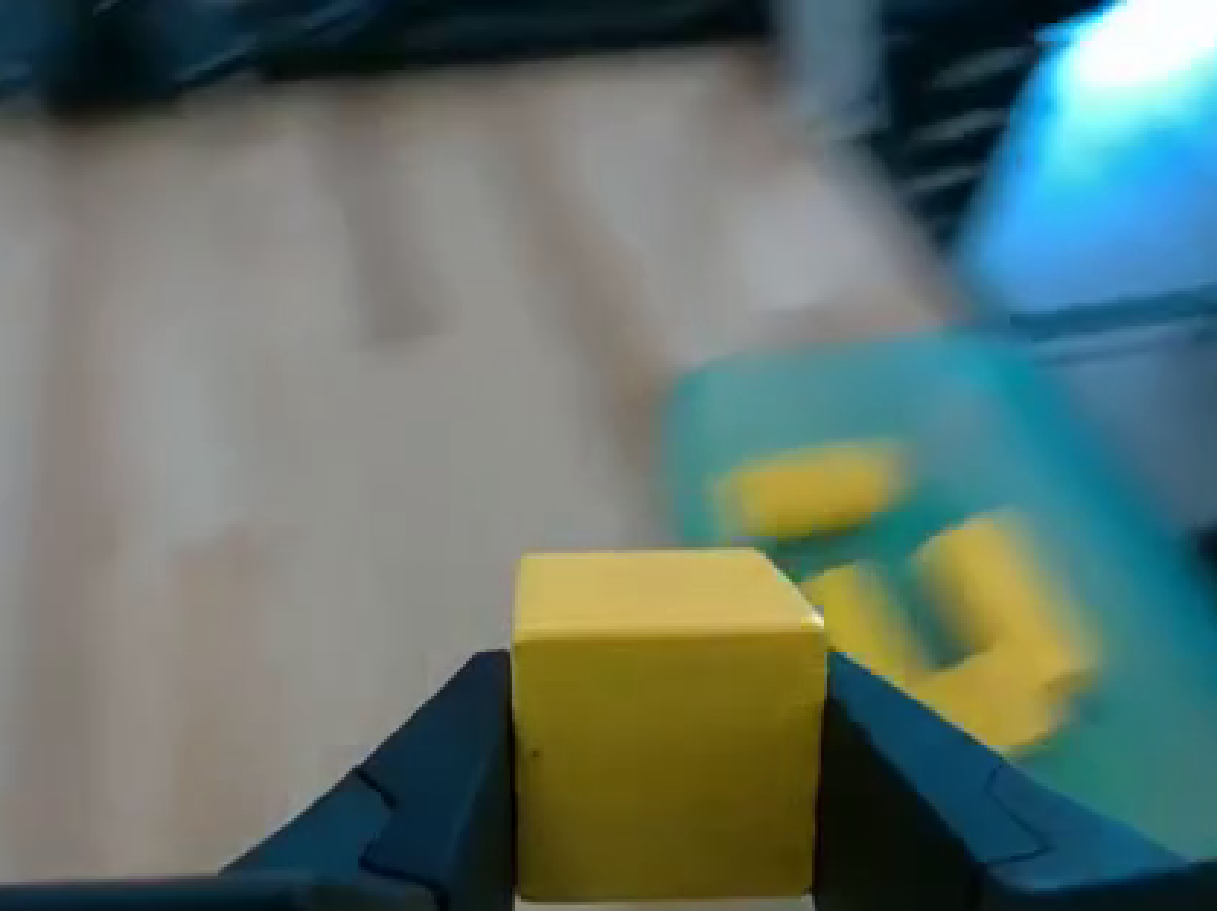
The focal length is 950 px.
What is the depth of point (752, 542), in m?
0.329
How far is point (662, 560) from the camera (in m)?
0.116
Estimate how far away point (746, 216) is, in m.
0.455
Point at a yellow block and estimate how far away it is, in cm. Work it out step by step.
Position in the image: (671, 650)
Edges: (516, 726), (819, 726)
Size in pixels = 819 - 516 = 303 px
Real size ≈ 2.9 cm
Distance from the camera = focal length · real size / size in pixels = 950 · 2.9 / 303 = 9.1 cm
